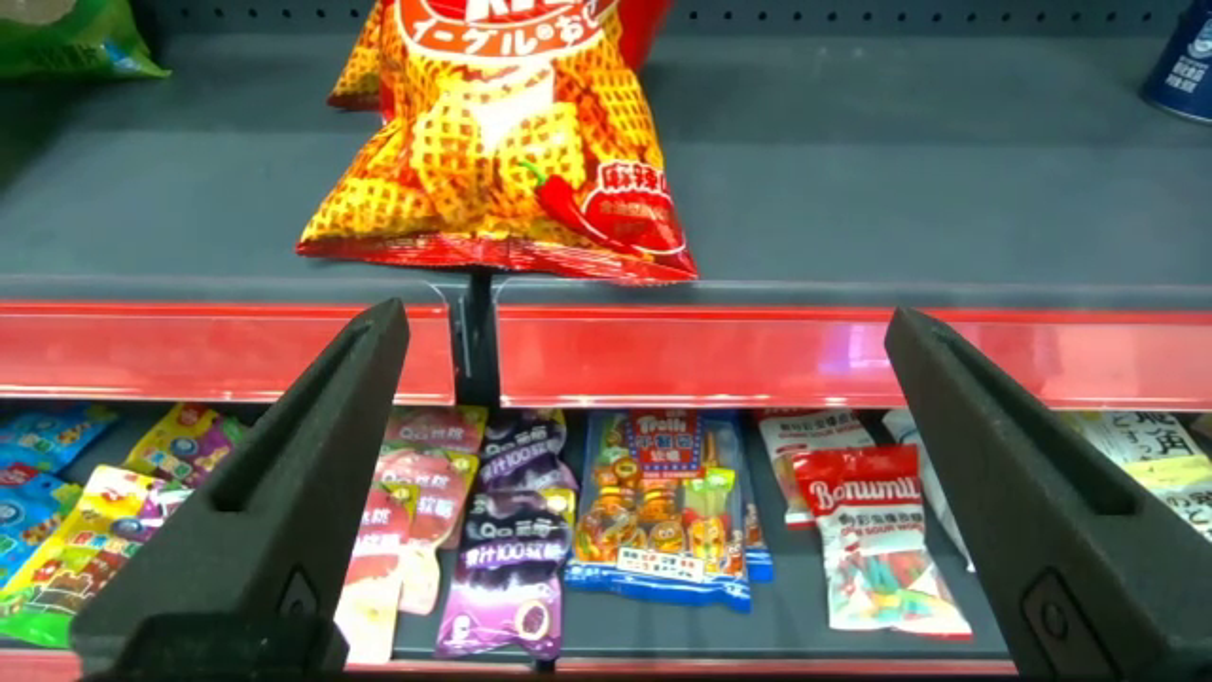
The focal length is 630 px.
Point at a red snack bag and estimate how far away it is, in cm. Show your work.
Location: (860, 485)
Edge pixels: (859, 449), (900, 630)
Size in the image = √((900 − 859)² + (630 − 449)²) = 186 px
True size ≈ 17.5 cm
Depth = focal length × true size ÷ size in the image = 630 × 17.5 ÷ 186 = 59.3 cm
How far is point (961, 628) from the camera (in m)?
0.57
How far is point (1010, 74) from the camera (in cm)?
39.9
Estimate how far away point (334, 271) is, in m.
0.23
